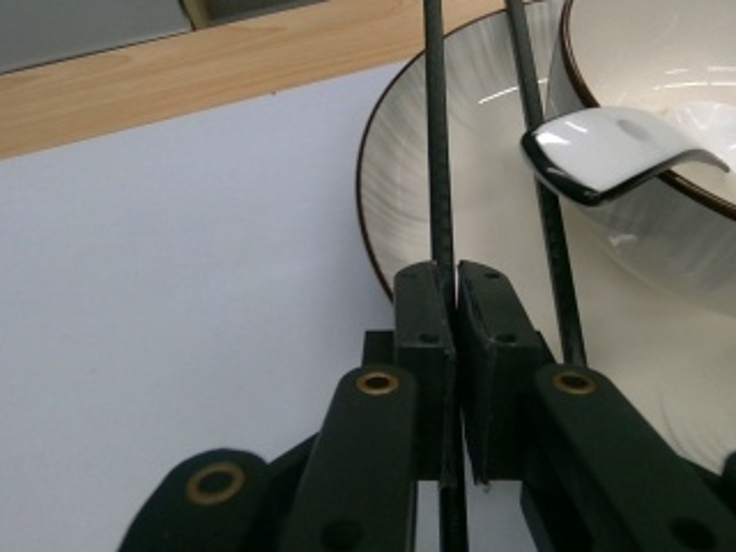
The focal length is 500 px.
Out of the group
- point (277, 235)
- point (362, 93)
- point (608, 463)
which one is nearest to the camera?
point (608, 463)

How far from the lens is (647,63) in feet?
0.47

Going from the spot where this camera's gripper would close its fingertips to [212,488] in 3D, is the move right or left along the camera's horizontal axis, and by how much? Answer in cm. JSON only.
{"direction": "left", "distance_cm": 3.3}

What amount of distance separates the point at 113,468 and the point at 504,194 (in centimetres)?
14.9

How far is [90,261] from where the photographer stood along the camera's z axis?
18.5 cm

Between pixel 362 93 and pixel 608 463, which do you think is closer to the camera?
pixel 608 463

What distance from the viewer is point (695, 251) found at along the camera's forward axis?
0.315 feet

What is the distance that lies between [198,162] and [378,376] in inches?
6.45

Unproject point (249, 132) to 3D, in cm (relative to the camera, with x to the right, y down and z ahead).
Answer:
(-4.9, -6.0, 21.1)

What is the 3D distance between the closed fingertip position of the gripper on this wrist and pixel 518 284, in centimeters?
5.3

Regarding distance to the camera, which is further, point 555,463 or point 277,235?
point 277,235

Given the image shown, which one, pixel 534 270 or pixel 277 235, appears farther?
pixel 277 235

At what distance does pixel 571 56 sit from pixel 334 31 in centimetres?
19.8

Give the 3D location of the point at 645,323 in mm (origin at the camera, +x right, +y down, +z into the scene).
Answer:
(83, 14, 144)

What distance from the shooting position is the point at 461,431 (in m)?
0.08

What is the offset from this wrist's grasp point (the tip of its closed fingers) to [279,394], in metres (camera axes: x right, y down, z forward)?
(-0.042, 0.028, 0.039)

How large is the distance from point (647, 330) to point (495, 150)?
0.262 feet

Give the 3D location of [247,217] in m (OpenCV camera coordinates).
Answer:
(-0.044, -0.022, 0.188)

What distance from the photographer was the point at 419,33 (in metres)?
0.27

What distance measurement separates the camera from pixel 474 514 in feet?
0.40

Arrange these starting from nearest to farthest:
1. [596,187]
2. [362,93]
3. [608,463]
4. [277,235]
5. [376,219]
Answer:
[608,463]
[596,187]
[376,219]
[277,235]
[362,93]

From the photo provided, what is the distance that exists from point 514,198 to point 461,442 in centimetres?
11.0

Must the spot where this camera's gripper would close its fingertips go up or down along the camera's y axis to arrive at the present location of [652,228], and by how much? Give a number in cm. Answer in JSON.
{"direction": "up", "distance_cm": 1.7}

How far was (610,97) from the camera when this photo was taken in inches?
5.55

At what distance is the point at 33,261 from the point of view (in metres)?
0.19

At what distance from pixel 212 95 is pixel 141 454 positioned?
0.18 m

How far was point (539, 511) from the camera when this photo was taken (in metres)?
0.07
